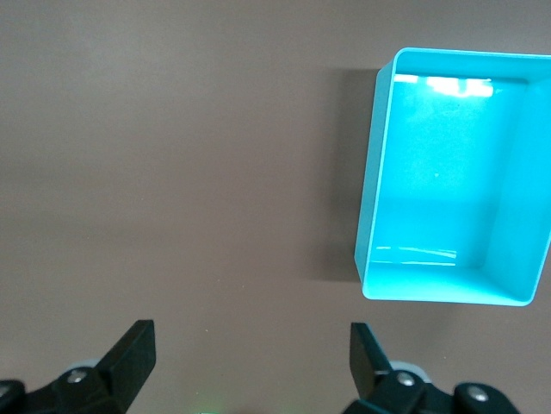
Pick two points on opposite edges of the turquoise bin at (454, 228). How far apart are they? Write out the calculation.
Actual size: about 31.9 cm
Edge pixels: (450, 301), (462, 51)
Size in pixels = sqrt((462 - 450)^2 + (301 - 51)^2) = 250 px
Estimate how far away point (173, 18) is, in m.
0.456
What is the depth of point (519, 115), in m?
0.481
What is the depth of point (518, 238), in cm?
47.4
